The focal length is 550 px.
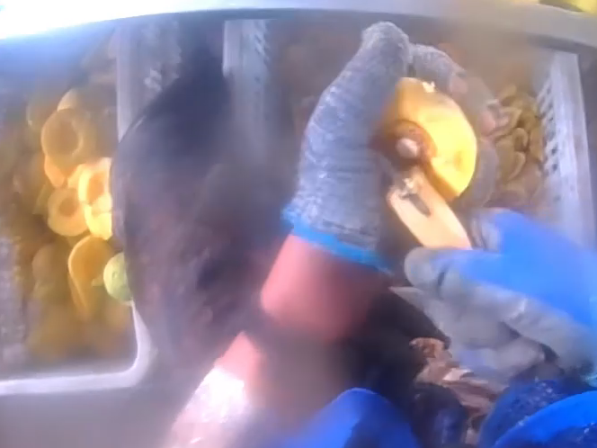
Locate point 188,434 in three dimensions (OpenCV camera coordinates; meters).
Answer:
(-0.064, 0.119, 0.297)

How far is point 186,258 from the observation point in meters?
0.382

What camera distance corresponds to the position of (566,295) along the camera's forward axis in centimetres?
23.5

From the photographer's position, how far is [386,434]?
0.931 feet

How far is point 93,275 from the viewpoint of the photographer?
0.697 meters

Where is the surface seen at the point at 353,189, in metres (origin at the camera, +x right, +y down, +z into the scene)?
(0.026, -0.017, 0.263)

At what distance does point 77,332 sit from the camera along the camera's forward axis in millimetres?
781

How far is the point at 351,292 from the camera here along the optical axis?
0.952ft

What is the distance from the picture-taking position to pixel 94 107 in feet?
2.273

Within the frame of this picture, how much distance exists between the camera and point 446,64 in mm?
249

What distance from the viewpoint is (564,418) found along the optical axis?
0.223 meters
